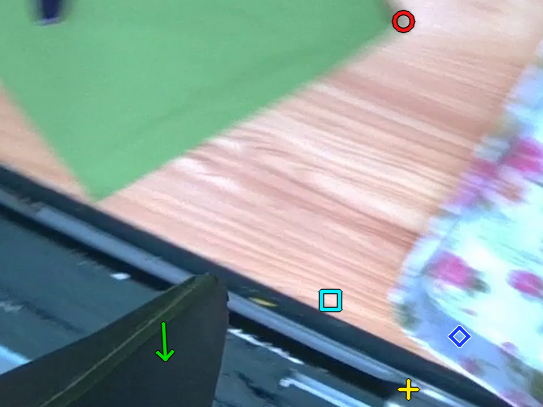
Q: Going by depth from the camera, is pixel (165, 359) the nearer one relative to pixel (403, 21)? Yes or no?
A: Yes.
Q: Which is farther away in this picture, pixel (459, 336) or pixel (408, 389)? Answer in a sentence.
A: Pixel (408, 389) lies farther out.
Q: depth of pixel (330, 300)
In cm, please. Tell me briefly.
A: 34.1 centimetres.
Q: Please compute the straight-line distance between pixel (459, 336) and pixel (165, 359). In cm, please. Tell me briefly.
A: Estimated: 20.9 centimetres.
